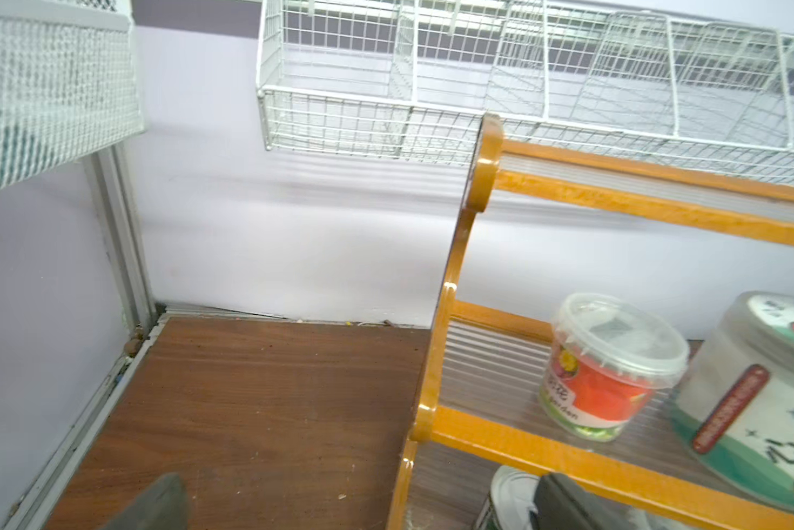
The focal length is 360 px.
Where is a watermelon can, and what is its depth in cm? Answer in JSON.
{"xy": [620, 351], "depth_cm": 20.2}
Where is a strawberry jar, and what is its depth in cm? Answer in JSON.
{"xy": [771, 405], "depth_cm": 20.3}
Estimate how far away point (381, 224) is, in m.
0.51
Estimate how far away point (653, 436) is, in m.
0.23
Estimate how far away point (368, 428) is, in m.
0.40
